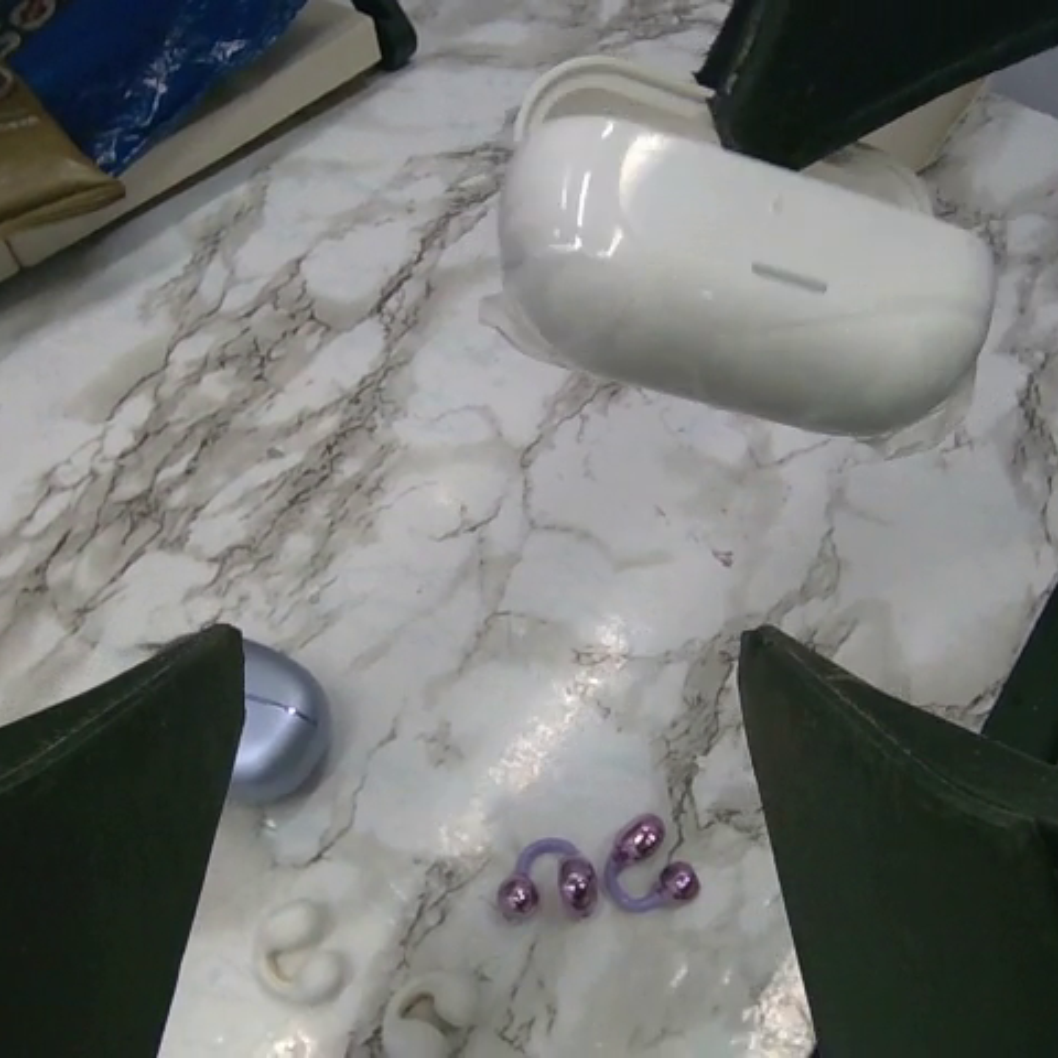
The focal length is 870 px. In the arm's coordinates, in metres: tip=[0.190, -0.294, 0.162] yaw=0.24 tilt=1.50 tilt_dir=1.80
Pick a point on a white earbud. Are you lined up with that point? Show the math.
White earbud: pixel (437, 1003)
Spot straight below the gripper: (474, 871)
Offset right in the image ≈ -0.009 m
Offset up in the image ≈ -0.037 m
Image right, in the arm's axes = (cos(yaw), sin(yaw)) = (cos(0.24), sin(0.24)) = (0.971, 0.238)
Image up, in the arm's axes = (-sin(yaw), cos(yaw)) = (-0.238, 0.971)
Move = offset right × image right + offset up × image up = -0.009 × (0.971, 0.238) + (-0.037) × (-0.238, 0.971) = (0.000, -0.038) m
Target = tip + move = (0.190, -0.294) + (0.000, -0.038) = (0.190, -0.332) m
Length of the move = √(0.000² + (-0.038)²) = 0.038 m
Lined up (within 0.02 m)? 0.038 ≥ 0.02, so no
